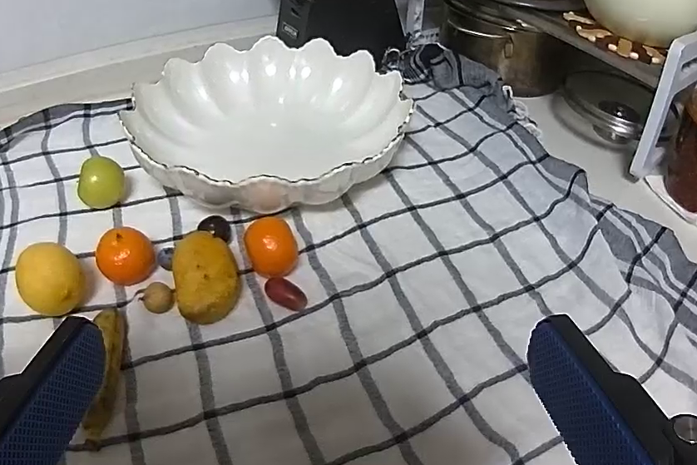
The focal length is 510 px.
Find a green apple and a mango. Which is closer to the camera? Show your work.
Green apple: at (99, 182), depth: about 43.9 cm
Mango: at (207, 276), depth: about 35.6 cm
Comparison: 35.6 < 43.9
Closer to the camera: mango
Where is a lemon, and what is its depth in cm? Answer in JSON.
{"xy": [49, 278], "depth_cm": 33.2}
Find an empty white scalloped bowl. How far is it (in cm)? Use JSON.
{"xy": [268, 122], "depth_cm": 57.6}
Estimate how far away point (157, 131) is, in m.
0.518
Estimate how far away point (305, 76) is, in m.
0.598
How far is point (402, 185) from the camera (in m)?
0.496
